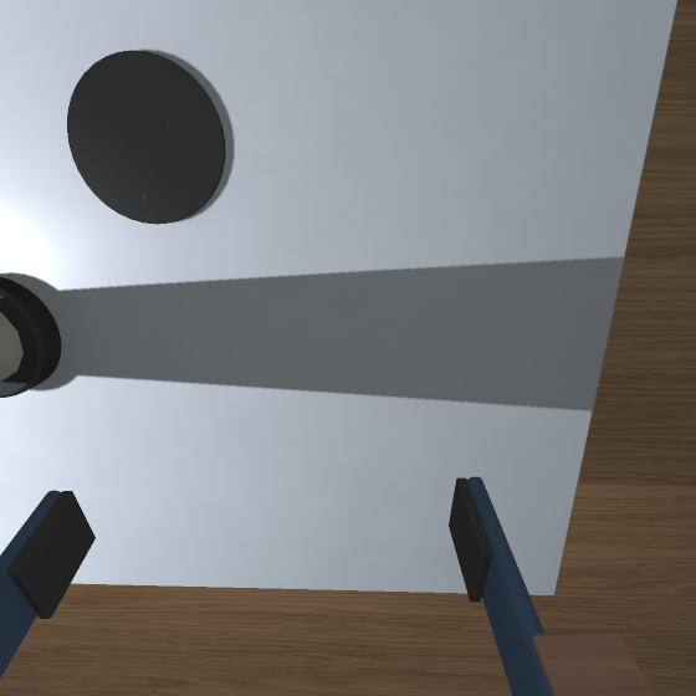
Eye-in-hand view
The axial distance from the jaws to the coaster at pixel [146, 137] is nine inches.
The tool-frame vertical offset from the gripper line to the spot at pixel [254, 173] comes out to two inches up.
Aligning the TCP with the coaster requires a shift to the left.
